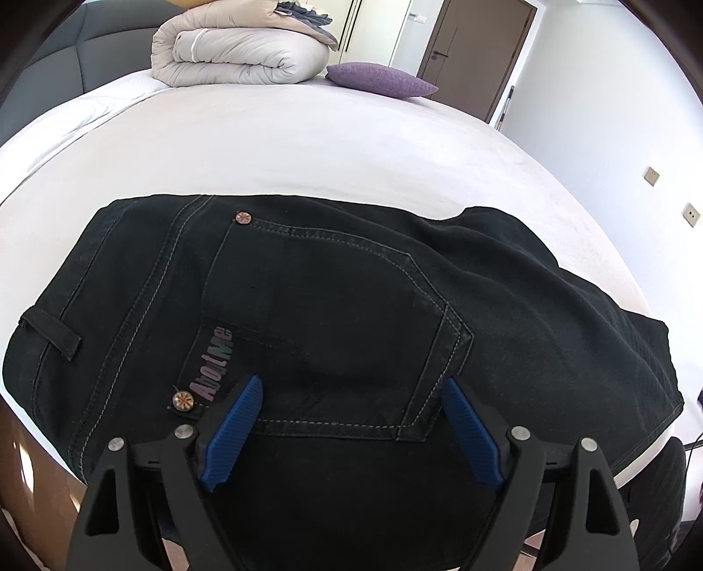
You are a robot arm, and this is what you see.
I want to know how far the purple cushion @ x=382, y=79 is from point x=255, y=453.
~110.6cm

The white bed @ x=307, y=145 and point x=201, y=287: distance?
~26.1cm

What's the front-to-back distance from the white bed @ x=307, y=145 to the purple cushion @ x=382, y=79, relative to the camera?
~43.5cm

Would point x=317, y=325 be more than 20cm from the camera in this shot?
No

